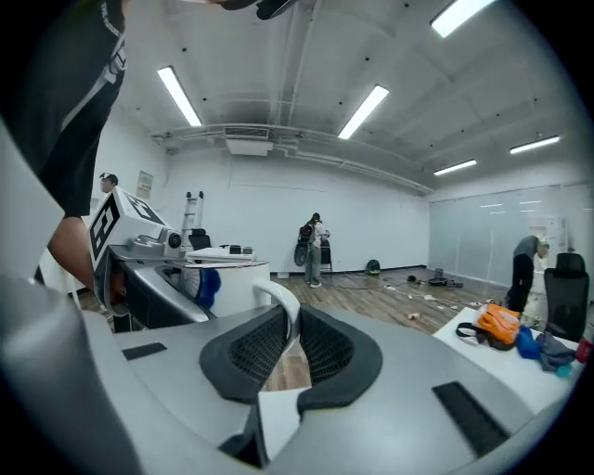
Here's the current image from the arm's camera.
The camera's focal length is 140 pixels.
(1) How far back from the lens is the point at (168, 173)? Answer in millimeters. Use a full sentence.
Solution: Looking through the camera, the point at (168, 173) is about 3008 mm away.
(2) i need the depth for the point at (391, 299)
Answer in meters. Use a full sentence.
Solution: Seen from the camera, the point at (391, 299) lies at a depth of 2.076 m.
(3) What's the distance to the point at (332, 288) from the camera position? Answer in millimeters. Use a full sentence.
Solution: In camera coordinates, the point at (332, 288) has a depth of 2766 mm.
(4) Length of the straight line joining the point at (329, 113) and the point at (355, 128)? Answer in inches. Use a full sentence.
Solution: The segment joining the point at (329, 113) and the point at (355, 128) has a length of 45.2 in.
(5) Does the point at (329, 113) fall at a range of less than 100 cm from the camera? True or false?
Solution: false
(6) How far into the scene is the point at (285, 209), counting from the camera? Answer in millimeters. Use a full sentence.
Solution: Seen from the camera, the point at (285, 209) lies at a depth of 3527 mm.
